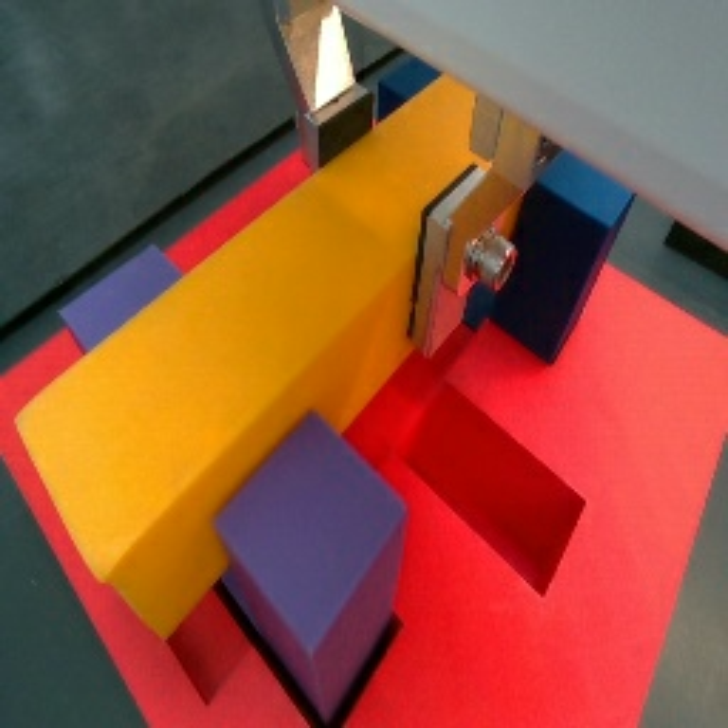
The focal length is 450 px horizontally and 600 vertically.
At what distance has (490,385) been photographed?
0.594 feet

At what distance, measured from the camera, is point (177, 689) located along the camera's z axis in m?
0.128

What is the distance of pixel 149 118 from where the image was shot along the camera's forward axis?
304mm

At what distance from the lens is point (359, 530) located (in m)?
0.093

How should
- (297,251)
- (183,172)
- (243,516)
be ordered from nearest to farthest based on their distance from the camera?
(243,516)
(297,251)
(183,172)

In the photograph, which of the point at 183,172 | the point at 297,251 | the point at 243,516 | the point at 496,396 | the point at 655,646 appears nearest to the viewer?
the point at 243,516

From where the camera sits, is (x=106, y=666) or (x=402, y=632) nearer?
(x=402, y=632)

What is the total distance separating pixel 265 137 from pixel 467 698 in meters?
0.339

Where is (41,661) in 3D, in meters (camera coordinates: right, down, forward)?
(-0.129, 0.090, 0.181)

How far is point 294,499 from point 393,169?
7.8 cm

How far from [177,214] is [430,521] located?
0.840 feet

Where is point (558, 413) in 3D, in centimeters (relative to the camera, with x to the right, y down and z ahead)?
(8.0, 1.4, 17.5)

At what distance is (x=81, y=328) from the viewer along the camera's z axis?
120mm

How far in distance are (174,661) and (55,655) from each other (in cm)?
8.9

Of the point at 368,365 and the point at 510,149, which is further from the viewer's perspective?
the point at 368,365

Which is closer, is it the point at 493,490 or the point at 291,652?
the point at 291,652

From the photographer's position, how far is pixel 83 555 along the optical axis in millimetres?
78

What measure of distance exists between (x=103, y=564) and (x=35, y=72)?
0.291 m

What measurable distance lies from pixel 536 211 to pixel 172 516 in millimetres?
141

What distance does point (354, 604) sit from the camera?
0.091 metres

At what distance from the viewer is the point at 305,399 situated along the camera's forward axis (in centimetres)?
10.4

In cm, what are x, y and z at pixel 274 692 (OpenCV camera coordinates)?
(-2.3, 7.1, 12.8)

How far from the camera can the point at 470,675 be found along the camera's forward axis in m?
0.131
